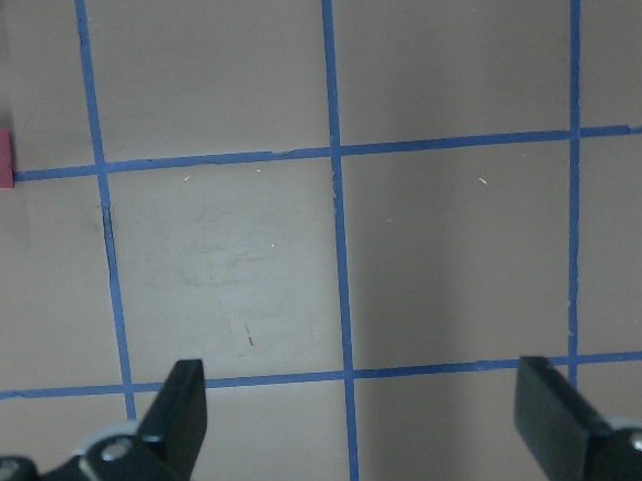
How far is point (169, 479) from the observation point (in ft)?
0.279

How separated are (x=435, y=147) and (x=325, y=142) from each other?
4.37 inches

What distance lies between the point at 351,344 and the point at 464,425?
0.508ft

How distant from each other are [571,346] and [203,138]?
17.51 inches

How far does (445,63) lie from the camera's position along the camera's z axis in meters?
0.512

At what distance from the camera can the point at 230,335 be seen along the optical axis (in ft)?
1.819

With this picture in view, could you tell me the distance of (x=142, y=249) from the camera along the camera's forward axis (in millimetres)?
542

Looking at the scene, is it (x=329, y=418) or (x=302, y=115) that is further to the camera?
(x=329, y=418)

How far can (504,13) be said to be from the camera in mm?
504

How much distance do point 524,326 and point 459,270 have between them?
0.306ft

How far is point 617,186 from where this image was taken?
52.7 cm

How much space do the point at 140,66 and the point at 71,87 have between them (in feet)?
0.240

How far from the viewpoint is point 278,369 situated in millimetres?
559

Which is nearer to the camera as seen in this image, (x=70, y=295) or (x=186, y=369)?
(x=186, y=369)

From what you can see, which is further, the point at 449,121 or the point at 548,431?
the point at 449,121

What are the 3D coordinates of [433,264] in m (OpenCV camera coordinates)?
(0.117, 0.025, 0.541)

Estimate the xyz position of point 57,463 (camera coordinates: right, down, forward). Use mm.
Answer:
(-296, 251, 578)

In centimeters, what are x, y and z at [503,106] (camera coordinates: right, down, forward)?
(18.2, -13.4, 51.7)

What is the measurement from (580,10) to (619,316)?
0.315m

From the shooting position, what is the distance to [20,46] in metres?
0.514

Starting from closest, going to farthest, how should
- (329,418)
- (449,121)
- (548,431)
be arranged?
(548,431)
(449,121)
(329,418)

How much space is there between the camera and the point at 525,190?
0.528 meters

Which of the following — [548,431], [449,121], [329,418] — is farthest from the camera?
[329,418]
